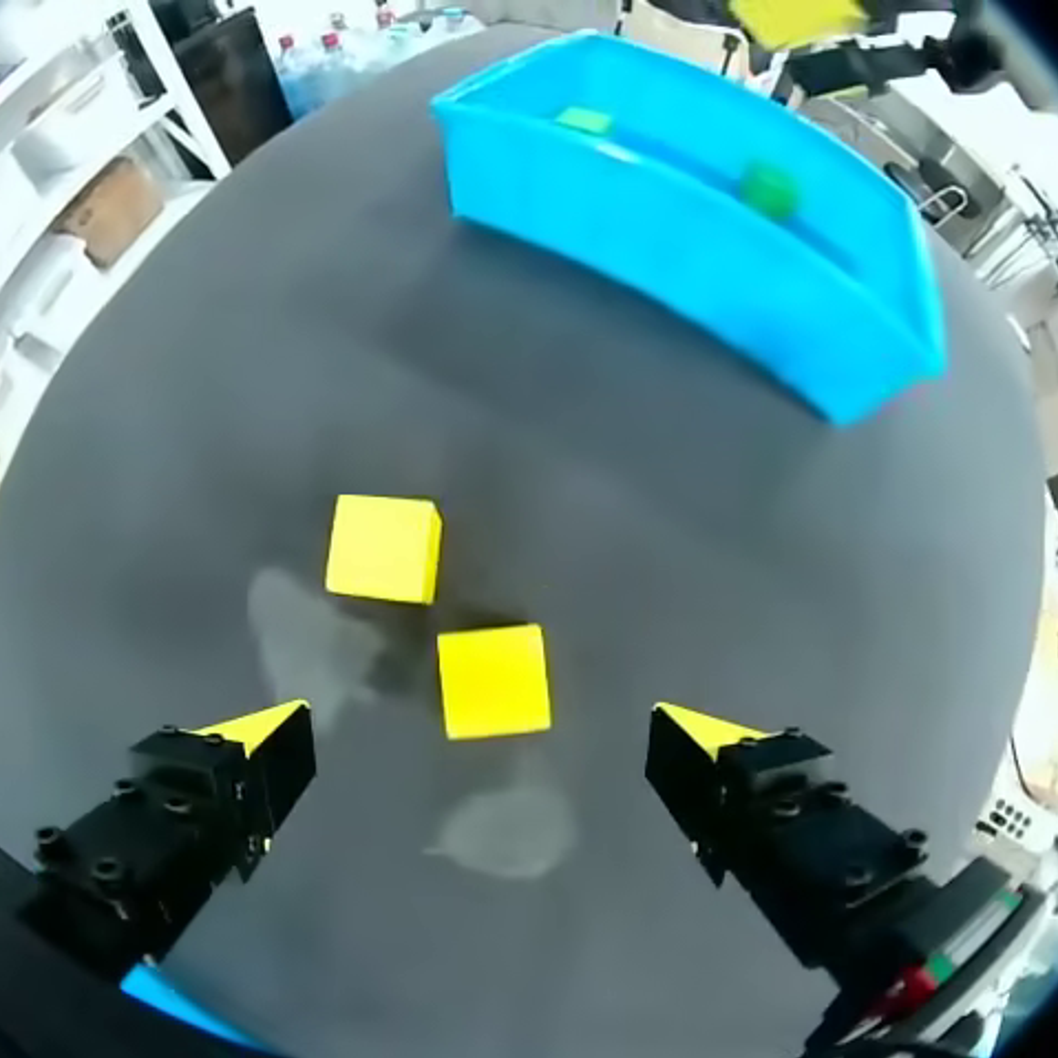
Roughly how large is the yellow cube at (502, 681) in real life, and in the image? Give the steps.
True size: about 2.9 cm
Edge pixels: (443, 687), (544, 677)
Size in pixels = sqrt((544 - 443)^2 + (687 - 677)^2) = 101 px
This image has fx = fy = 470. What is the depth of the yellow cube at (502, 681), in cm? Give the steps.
Depth = focal length * true size / size in pixels = 470 * 2.9 / 101 = 13.5 cm
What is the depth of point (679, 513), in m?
0.17
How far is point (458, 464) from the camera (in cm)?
17.2
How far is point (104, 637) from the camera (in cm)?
16.2
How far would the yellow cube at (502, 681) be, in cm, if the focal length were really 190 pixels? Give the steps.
Depth = focal length * true size / size in pixels = 190 * 2.9 / 101 = 5.5 cm
